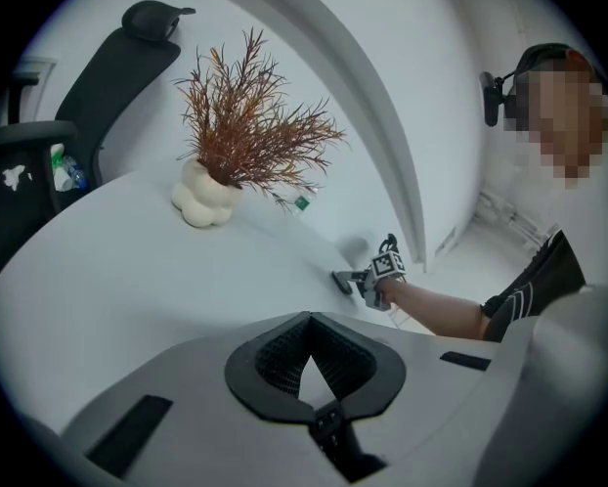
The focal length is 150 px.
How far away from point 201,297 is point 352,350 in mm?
143

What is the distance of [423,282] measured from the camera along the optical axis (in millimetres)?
2318

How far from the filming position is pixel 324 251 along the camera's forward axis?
678 millimetres

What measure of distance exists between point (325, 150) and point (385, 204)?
0.664 metres

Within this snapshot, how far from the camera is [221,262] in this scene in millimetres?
185

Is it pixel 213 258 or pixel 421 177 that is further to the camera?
pixel 421 177

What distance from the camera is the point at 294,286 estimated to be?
0.910ft

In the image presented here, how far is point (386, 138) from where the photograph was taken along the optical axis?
68.2 centimetres

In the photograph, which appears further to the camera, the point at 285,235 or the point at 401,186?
the point at 401,186

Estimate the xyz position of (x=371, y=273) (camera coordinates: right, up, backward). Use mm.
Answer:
(191, -85, -388)

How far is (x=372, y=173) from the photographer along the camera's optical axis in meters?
0.816

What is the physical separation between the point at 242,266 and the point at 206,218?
8.9 centimetres

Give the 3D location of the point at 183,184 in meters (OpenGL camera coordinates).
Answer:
(-0.174, 0.085, -0.170)

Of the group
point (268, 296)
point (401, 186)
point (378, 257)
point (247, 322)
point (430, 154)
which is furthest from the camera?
point (401, 186)

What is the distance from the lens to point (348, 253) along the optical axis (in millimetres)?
1218

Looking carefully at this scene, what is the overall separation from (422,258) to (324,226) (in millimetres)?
1970

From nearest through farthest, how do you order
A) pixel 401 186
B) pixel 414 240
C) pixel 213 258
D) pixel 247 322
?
pixel 247 322 < pixel 213 258 < pixel 401 186 < pixel 414 240

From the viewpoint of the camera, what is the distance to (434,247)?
1650 millimetres

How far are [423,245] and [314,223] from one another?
5.052 ft

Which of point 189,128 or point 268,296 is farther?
point 189,128

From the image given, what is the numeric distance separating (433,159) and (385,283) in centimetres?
99.9

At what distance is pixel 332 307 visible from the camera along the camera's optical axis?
31.7 centimetres

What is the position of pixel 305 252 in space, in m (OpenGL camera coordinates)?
(0.005, -0.030, -0.478)
